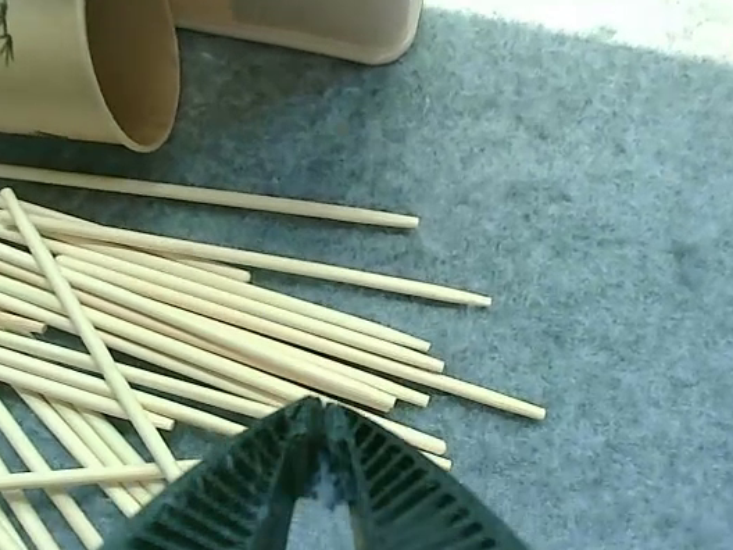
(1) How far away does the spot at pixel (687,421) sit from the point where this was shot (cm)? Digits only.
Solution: 23.5
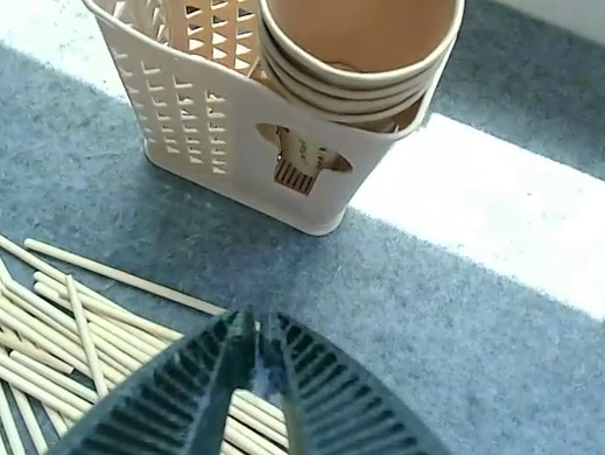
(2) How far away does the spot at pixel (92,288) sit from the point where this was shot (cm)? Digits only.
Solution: 32.5
